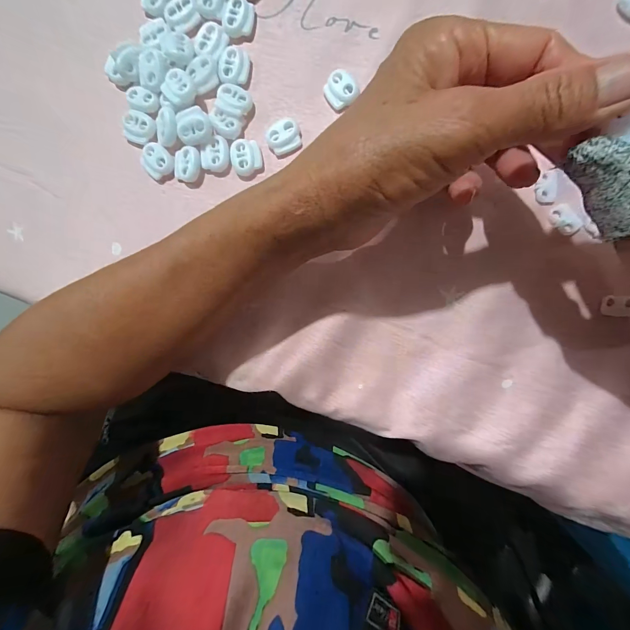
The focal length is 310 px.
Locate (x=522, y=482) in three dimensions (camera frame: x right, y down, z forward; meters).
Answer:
(0.131, 0.105, 0.201)

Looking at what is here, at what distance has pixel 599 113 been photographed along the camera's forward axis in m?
0.10

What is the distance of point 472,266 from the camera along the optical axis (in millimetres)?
195

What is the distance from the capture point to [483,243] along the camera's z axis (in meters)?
0.19

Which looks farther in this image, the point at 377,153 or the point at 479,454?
the point at 479,454

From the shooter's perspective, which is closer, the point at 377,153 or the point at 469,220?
the point at 377,153

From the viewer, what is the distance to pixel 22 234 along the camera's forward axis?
218 millimetres

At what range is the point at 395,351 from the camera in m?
0.20

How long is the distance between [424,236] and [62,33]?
32.1cm

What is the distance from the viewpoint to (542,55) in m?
0.12

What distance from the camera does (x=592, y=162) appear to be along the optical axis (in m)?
0.11

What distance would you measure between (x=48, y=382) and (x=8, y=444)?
3.3 centimetres

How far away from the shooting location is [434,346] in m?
0.20

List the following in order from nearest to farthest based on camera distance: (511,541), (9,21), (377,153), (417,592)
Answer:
(377,153), (417,592), (9,21), (511,541)

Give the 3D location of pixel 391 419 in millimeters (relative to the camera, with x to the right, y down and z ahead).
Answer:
(50, 67, 204)

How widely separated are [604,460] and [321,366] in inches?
7.16

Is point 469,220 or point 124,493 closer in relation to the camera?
point 469,220

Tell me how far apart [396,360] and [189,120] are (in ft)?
0.64

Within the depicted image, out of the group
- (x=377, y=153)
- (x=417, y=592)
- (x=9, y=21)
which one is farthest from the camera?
(x=9, y=21)

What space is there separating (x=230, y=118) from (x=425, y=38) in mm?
124

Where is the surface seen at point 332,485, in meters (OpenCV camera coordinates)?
(0.013, 0.122, 0.227)

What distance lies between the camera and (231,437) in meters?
0.25

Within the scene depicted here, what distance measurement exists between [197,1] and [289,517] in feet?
1.03
